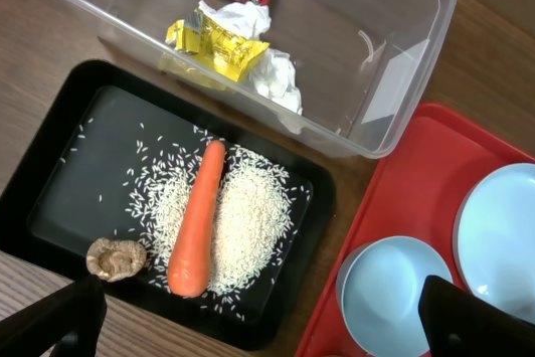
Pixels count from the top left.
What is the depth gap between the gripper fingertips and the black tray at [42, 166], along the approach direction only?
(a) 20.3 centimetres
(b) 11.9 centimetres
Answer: a
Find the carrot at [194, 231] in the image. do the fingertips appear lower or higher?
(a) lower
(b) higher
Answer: a
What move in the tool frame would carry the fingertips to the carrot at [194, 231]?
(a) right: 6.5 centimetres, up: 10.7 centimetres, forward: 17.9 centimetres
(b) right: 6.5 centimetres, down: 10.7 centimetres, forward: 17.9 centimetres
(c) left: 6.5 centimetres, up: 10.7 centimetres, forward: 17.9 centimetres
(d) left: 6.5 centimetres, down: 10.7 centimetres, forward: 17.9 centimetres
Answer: d
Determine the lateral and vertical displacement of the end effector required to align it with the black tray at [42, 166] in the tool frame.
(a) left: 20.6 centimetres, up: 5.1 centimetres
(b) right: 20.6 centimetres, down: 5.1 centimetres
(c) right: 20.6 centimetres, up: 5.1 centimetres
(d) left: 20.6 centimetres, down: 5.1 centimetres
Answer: d
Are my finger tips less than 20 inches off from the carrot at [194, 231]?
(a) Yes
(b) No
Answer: a
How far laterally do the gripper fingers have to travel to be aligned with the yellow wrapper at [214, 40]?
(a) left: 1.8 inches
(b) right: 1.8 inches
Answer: a
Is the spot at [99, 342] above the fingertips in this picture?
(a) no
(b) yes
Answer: a
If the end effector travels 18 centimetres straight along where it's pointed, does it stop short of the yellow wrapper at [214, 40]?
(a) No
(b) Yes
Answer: b
